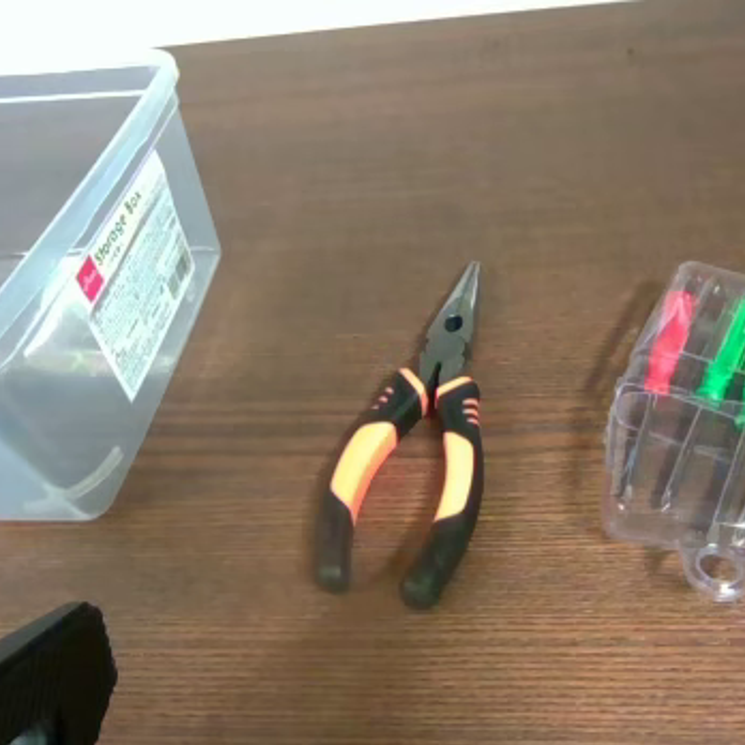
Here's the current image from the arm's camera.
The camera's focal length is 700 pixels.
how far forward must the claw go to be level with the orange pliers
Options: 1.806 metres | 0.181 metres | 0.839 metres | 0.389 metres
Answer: 0.181 metres
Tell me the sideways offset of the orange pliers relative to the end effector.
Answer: Left: 0.003 metres.
